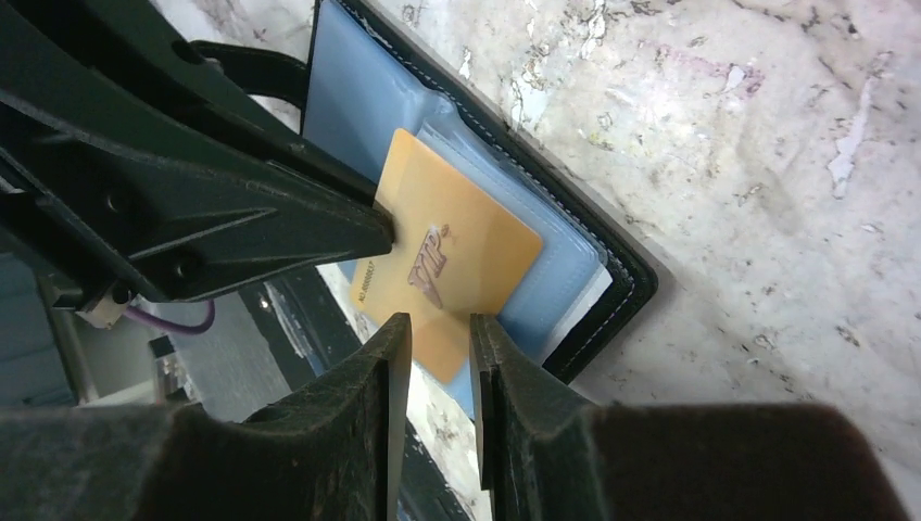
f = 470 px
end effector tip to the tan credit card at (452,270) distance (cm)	1.6
